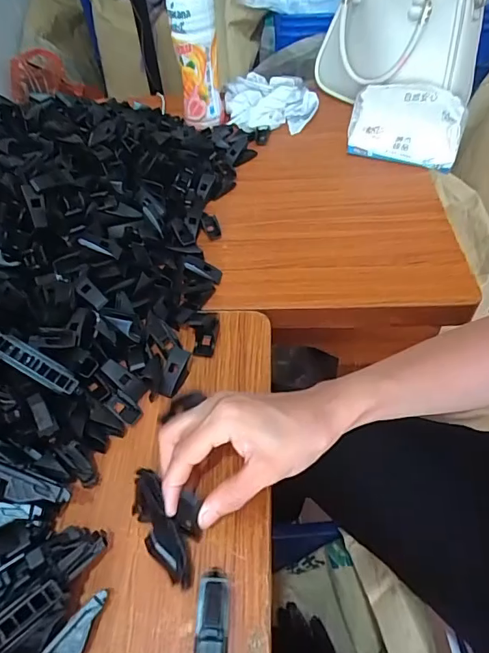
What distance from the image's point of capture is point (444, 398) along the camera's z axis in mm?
346

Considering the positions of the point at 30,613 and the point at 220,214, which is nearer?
the point at 30,613

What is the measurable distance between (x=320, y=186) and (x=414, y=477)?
35.3cm

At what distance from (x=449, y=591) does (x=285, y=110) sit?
2.030ft

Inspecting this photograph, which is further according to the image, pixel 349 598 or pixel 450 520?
pixel 349 598

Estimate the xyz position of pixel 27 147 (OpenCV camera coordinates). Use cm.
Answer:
(-23.0, -19.0, 46.2)

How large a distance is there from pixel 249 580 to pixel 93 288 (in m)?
0.265

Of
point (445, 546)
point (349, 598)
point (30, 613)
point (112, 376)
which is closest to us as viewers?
point (30, 613)

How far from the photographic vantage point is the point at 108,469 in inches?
13.63

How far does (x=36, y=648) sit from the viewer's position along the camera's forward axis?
26.2cm

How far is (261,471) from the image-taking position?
28.9cm

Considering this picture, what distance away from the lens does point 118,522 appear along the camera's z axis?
0.323 meters

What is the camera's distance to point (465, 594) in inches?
17.70

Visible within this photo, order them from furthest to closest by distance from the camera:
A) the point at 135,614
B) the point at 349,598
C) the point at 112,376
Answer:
1. the point at 349,598
2. the point at 112,376
3. the point at 135,614

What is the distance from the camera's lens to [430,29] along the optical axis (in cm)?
54.2

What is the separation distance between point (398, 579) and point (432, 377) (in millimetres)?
256

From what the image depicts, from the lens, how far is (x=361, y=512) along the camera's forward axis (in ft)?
1.615

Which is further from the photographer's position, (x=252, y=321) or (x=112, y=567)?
(x=252, y=321)

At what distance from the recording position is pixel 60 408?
13.74 inches

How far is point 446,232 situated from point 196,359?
303 mm

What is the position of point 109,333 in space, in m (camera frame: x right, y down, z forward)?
(-0.116, 0.005, 0.382)

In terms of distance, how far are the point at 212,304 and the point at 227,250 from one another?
0.078 m

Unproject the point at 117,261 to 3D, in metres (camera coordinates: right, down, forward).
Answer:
(-0.127, -0.065, 0.441)
